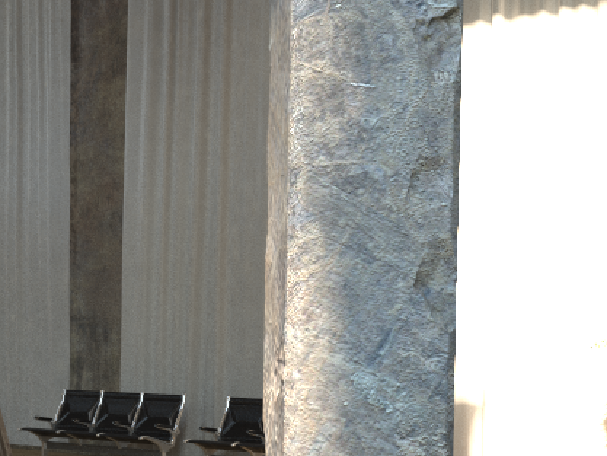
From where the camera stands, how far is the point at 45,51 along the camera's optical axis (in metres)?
16.0

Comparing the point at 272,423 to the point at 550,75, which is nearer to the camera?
the point at 272,423

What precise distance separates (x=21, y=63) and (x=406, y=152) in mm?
14434

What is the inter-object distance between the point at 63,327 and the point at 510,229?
6006mm

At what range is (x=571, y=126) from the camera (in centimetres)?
1189

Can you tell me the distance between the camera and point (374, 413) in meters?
2.37

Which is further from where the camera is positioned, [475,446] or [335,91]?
[475,446]

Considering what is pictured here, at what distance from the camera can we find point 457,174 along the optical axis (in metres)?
2.46

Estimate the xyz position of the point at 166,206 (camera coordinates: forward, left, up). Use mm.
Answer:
(14580, 1548, 238)

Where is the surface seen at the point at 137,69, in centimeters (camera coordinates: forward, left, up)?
(1507, 192, 180)

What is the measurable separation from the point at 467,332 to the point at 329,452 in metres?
10.0

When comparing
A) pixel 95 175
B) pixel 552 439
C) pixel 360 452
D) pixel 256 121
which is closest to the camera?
pixel 360 452

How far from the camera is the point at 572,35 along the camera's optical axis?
11984 millimetres

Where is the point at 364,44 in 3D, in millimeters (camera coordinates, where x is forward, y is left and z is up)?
(2434, -111, 333)

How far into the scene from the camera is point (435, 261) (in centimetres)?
244

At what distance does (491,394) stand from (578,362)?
89 cm

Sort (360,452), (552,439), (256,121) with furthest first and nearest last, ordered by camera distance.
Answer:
(256,121)
(552,439)
(360,452)

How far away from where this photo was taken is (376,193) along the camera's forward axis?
241 centimetres

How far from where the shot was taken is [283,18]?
253cm

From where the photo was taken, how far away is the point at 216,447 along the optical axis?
41.3 feet

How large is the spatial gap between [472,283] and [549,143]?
4.79 ft

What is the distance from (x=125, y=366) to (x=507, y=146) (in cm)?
527

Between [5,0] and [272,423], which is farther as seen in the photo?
[5,0]
